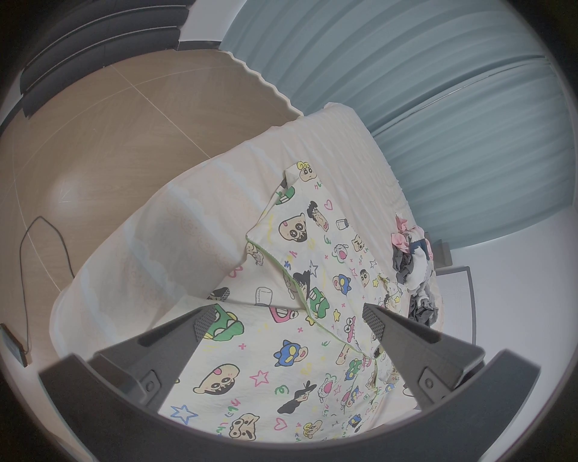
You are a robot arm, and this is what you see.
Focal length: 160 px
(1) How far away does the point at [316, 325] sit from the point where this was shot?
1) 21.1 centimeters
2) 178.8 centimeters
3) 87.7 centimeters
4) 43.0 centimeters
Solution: 1)
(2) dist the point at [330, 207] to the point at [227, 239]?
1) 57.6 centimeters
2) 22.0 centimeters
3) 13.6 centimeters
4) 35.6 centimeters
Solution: 2)
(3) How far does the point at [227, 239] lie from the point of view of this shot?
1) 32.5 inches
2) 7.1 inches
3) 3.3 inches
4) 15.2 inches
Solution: 2)
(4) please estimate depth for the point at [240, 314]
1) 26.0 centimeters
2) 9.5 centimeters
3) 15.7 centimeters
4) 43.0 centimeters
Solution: 3)
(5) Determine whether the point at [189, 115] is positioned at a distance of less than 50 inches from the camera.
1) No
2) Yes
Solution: 2)
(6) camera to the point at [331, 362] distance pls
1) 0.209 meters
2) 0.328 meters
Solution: 1)
